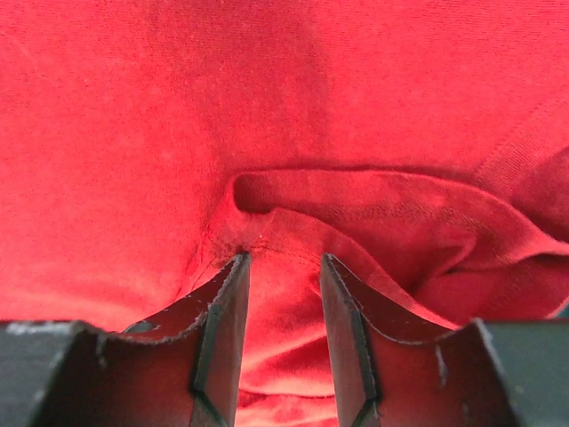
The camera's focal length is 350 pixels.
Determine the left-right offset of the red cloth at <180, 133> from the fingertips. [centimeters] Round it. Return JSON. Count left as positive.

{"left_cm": 4}

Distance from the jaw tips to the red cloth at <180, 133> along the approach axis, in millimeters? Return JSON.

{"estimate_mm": 21}

